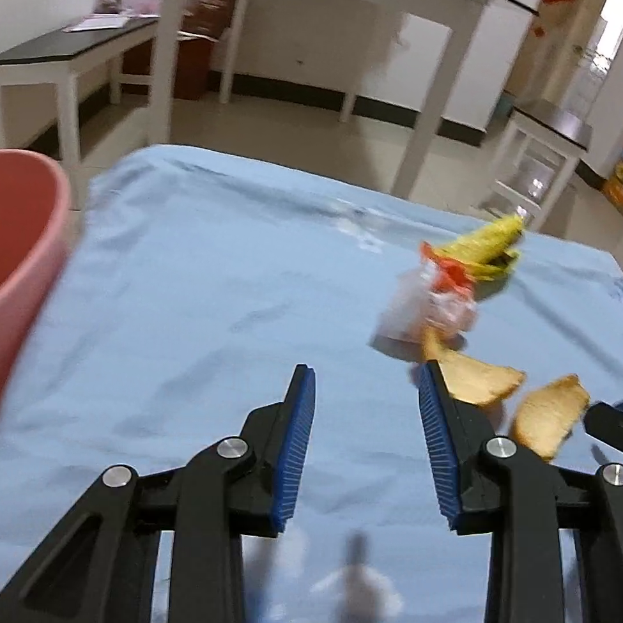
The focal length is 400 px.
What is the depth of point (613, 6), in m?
2.27
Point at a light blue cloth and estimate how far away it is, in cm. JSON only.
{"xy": [213, 271], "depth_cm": 24.1}
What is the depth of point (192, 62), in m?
1.48
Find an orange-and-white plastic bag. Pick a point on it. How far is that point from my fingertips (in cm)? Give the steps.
Where the fingertips would meet: at (365, 375), depth ≈ 13.1 cm
Orange-and-white plastic bag: at (434, 294), depth ≈ 23.1 cm
Forward = object depth − fingertip depth = 23.1 − 13.1 = 10.0 cm
Right of the fingertips ≈ 4.0 cm
Down from the fingertips ≈ -2.2 cm
Distance = √(forward² + right² + down²) = √(10.0² + 4.0² + (-2.2)²) = 11.0 cm
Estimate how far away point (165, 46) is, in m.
0.62
